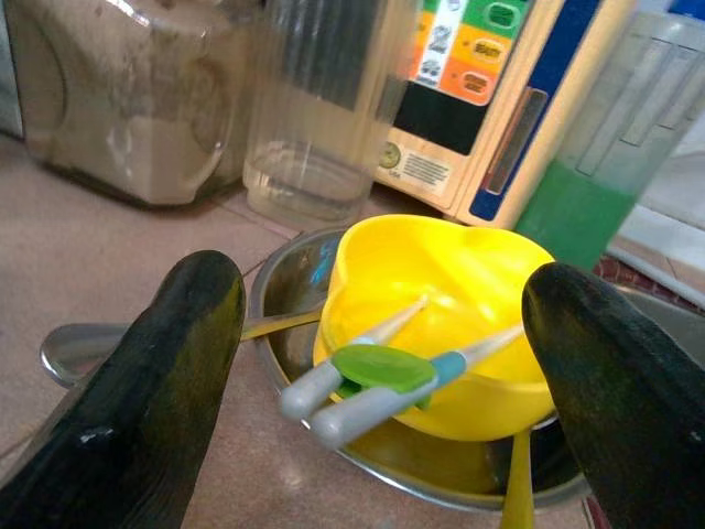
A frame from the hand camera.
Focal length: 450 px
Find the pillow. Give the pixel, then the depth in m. The camera can't see the pillow from here.
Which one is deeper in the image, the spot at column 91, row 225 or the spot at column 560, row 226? the spot at column 560, row 226
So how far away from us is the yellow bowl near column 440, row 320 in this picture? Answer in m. about 0.226 meters
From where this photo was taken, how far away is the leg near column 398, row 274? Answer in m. I can't see the leg here.
